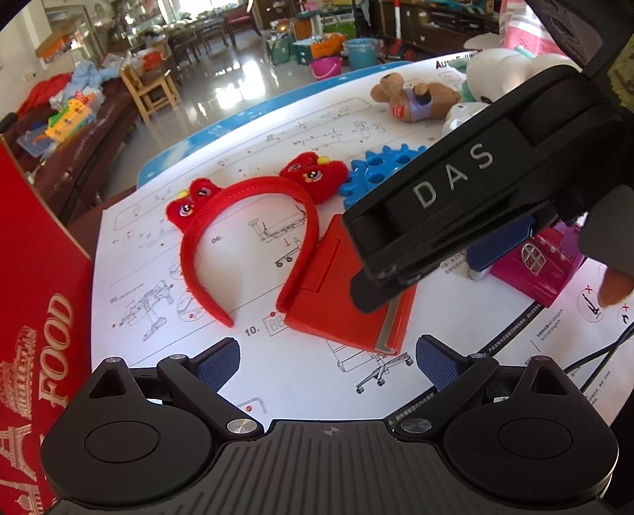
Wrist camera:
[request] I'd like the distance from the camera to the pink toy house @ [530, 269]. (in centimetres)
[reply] 18.6 centimeters
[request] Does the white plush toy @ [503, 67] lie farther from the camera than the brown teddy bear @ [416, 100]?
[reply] No
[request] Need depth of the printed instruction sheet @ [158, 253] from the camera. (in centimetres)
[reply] 27.9 centimeters
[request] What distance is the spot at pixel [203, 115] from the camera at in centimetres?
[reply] 181.0 centimeters
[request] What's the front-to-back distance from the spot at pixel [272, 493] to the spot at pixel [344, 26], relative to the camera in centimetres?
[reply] 192.1 centimeters
